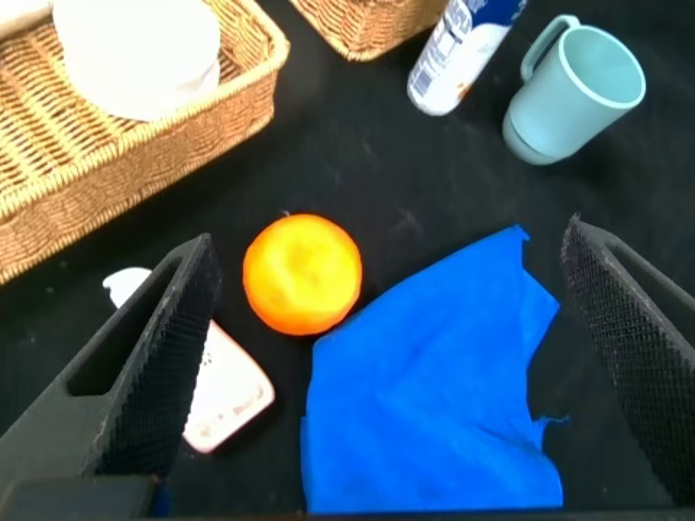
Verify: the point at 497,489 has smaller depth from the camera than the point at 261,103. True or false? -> True
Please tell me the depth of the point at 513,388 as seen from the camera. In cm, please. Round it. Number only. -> 30
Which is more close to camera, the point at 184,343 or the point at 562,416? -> point at 184,343
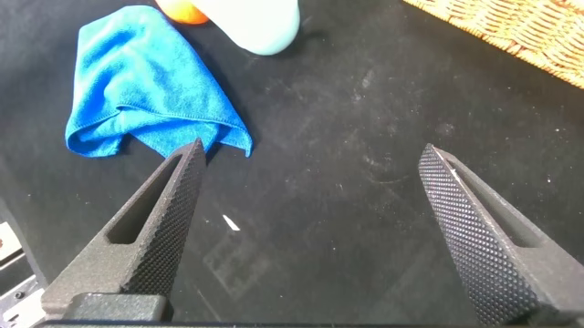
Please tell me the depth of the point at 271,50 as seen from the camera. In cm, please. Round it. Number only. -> 28
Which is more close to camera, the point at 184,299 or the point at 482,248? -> point at 482,248
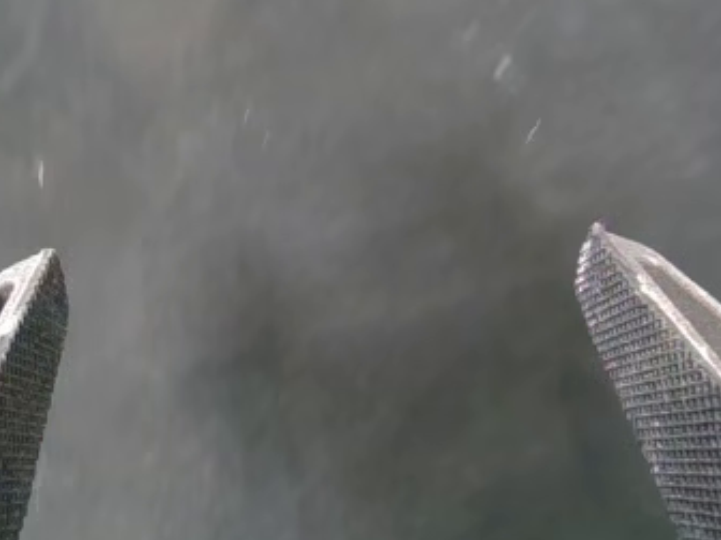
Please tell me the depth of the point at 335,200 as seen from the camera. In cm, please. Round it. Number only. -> 24
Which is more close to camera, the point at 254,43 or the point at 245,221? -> point at 245,221
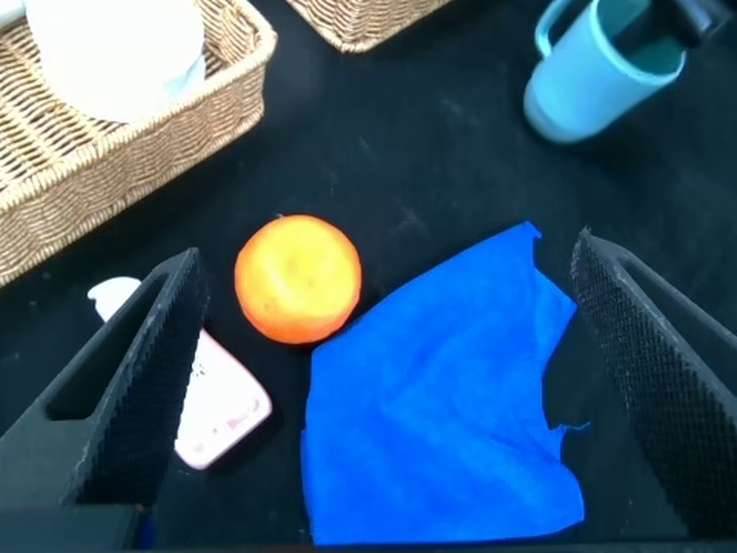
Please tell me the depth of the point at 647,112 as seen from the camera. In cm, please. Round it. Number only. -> 49
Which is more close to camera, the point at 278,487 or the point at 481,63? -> point at 278,487
